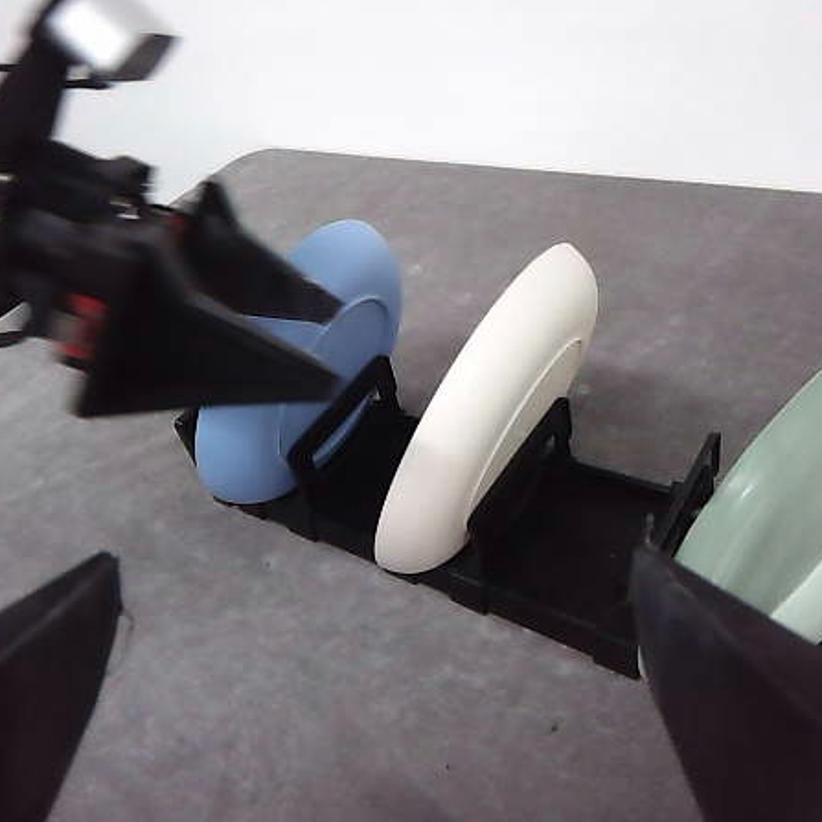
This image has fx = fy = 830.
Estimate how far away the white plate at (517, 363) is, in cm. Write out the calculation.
Actual size ≈ 18.1 cm
Edge pixels: (381, 566), (587, 263)
Size in pixels = √((587 − 381)² + (566 − 263)²) = 366 px
Distance from the camera = focal length × actual size / size in pixels = 830 × 18.1 / 366 = 41.0 cm
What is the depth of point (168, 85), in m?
1.175
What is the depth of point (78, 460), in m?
0.689
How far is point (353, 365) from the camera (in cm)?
53.5
